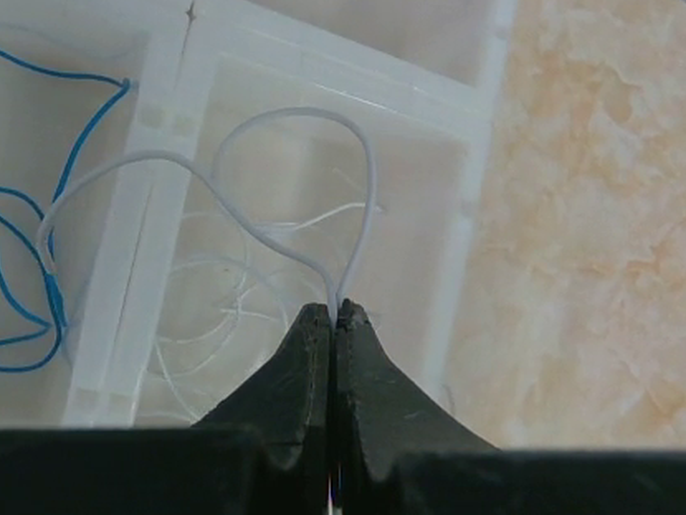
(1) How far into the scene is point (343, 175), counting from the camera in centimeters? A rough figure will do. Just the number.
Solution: 30
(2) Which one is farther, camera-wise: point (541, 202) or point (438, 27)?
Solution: point (541, 202)
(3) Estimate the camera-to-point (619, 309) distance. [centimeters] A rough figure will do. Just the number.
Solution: 39
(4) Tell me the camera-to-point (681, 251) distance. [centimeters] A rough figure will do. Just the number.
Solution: 41
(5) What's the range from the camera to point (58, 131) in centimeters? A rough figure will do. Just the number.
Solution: 25
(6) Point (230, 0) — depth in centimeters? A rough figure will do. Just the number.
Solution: 20
